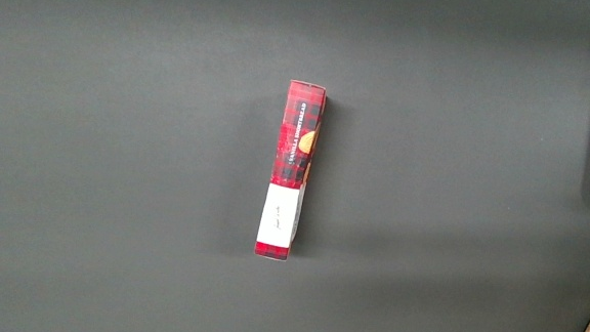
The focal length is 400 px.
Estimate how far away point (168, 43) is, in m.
0.51
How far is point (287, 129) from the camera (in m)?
0.46
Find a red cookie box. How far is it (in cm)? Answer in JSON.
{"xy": [293, 172], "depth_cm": 45.6}
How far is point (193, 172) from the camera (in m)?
0.54
